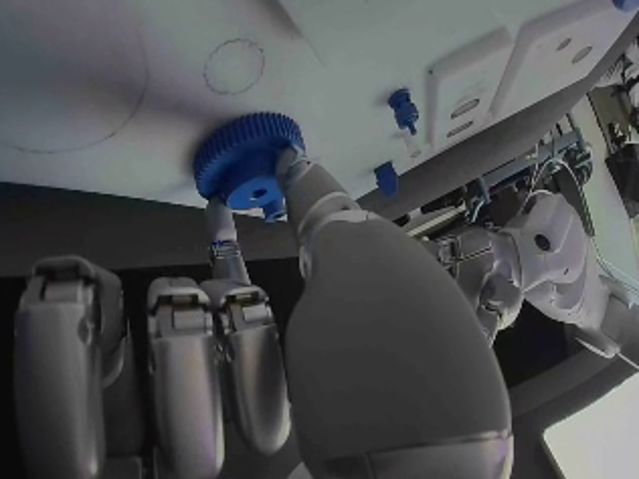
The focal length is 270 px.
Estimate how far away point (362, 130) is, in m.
0.170
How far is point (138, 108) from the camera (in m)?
0.084
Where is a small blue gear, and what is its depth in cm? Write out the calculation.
Position in the image: (237, 162)
Edge pixels: (232, 208), (261, 114)
Apparent size = √((261 - 232)² + (208 - 114)²) = 98 px
True size ≈ 4.4 cm
Distance from the camera = focal length × true size / apparent size = 270 × 4.4 / 98 = 12.1 cm
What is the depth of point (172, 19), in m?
0.061
